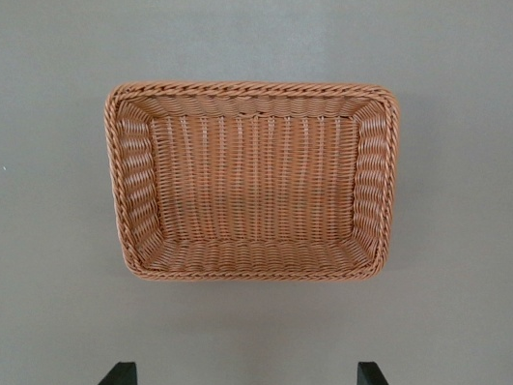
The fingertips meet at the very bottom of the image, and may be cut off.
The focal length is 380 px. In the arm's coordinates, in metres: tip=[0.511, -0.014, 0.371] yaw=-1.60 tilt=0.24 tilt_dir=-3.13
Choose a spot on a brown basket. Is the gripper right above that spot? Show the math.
Brown basket: pixel (243, 180)
Where the gripper would land: (261, 186)
Offset right in the picture ≈ -0.022 m
Offset up in the picture ≈ 0.008 m
Picture right, in the arm's axes = (cos(yaw), sin(yaw)) = (cos(-1.60), sin(-1.60)) = (-0.029, -1.000)
Picture up, in the arm's axes = (-sin(yaw), cos(yaw)) = (1.000, -0.029)
Move = offset right × picture right + offset up × picture up = -0.022 × (-0.029, -1.000) + 0.008 × (1.000, -0.029) = (0.009, 0.022) m
Goal = tip + move = (0.511, -0.014) + (0.009, 0.022) = (0.520, 0.008) m
Distance to move = √(0.009² + 0.022²) = 0.024 m
Lined up (within 0.02 m)? 0.024 ≥ 0.02, so no
